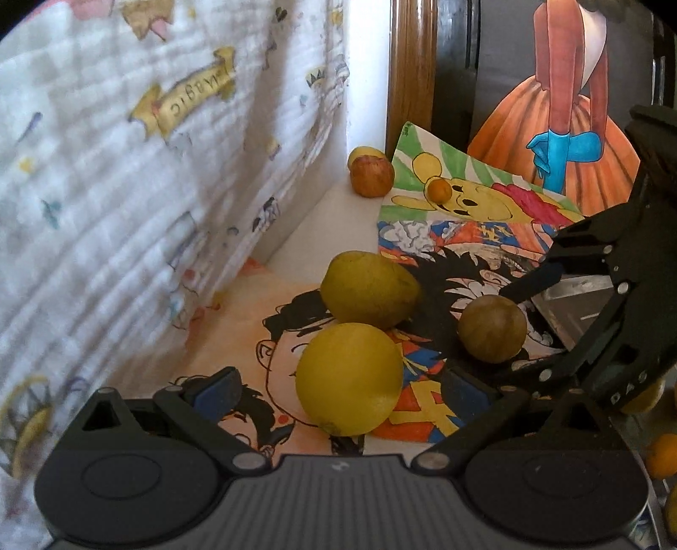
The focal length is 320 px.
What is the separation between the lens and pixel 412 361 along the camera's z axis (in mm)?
206

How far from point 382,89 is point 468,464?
53.9cm

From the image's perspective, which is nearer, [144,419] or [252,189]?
[144,419]

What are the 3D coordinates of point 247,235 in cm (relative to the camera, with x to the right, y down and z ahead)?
(-6.5, -4.1, 20.9)

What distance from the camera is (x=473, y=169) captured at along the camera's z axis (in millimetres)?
495

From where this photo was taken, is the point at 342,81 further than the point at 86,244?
Yes

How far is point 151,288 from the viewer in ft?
0.375

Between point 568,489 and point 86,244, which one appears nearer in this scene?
point 568,489

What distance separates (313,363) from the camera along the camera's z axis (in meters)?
0.148

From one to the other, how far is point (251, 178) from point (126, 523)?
0.203 meters

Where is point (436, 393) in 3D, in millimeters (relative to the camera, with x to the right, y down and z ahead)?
(60, 62, 184)

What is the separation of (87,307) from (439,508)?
115 mm

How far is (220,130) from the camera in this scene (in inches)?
5.20

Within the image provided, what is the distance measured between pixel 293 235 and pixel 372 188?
153mm

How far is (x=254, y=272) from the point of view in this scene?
0.827ft

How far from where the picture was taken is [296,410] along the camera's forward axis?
17.5 cm

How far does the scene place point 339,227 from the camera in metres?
0.357

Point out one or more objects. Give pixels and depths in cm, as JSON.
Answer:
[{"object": "yellow fruit", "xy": [366, 152], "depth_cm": 45.1}, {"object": "bear drawing", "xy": [487, 199], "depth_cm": 45.3}, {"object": "wooden post", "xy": [413, 64], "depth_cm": 39.7}, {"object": "brownish fruit", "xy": [493, 329], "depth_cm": 18.6}, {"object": "yellow lemon", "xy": [349, 379], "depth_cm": 14.1}, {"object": "printed white cloth", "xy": [127, 169], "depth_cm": 8.6}]
